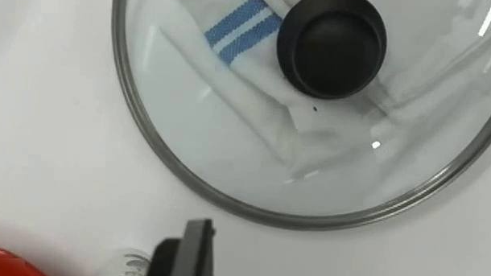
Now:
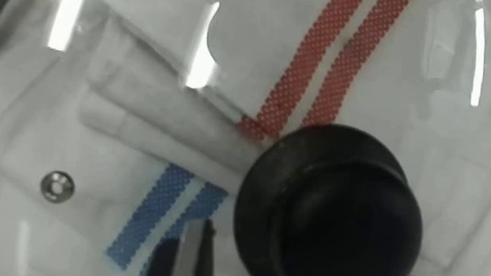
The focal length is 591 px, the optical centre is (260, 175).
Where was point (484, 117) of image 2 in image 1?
[454, 18]
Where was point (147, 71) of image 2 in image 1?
out of view
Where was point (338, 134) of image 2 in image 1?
out of view
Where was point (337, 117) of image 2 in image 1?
out of view
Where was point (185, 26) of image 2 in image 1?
out of view
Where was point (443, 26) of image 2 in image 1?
out of view
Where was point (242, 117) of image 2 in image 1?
out of view
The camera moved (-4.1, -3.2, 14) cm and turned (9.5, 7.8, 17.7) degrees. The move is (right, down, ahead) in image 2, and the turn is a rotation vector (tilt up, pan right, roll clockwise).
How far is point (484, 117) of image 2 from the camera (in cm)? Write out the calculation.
Match in image 1: (454, 18)
Lens distortion: small
Corrected for the turn = (454, 18) rotated by (-9.5, -7.8, -17.7) degrees = (326, 85)
Parallax in x = 326 - 484 = -158 px
Pixels from centre = 326 - 260 = 66 px
Depth = (focal length * move right - pixels from centre * move ahead) / parallax = (591 * (-4.1) - 66 * 14) / (-158) = (-2423.1 - 924) / (-158) = -3347.1 / (-158) = 21.2 cm
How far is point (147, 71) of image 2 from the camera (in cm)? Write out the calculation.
Match in image 1: out of view, so can't triangulate
Depth ≈ 18.5 cm
